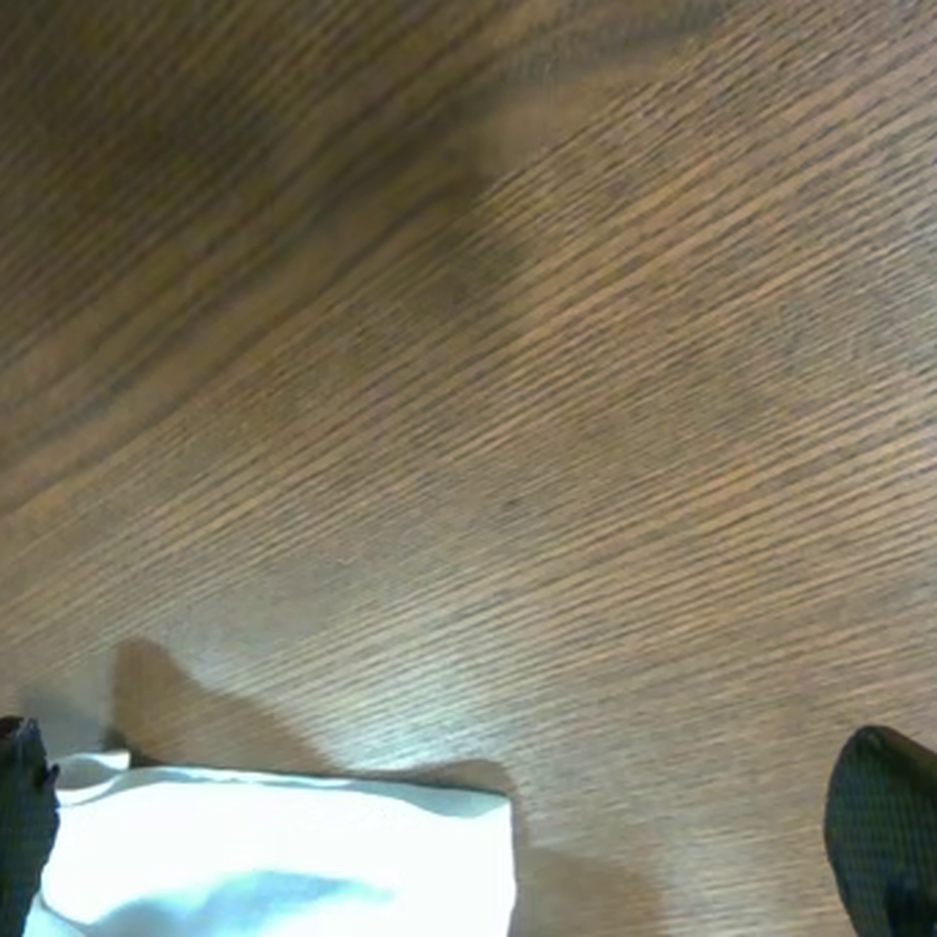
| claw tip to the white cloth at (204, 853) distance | 7.6in |
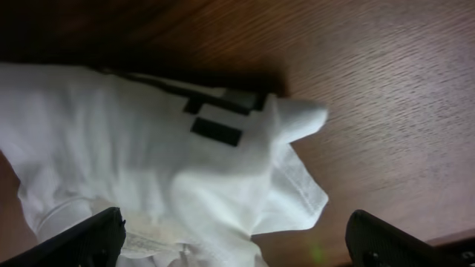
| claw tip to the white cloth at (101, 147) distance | 3.5in |
